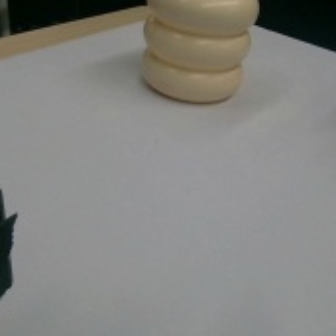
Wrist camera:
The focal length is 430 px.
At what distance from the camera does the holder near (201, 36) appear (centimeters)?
About 36.7 cm.
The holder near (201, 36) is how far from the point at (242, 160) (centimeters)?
That's roughly 11.5 cm.
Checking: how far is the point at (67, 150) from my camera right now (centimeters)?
The camera is 32.0 cm from the point at (67, 150).
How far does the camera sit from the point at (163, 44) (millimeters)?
About 379 mm from the camera.
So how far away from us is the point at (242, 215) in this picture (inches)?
11.1 in.
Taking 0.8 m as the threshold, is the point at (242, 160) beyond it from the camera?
No.
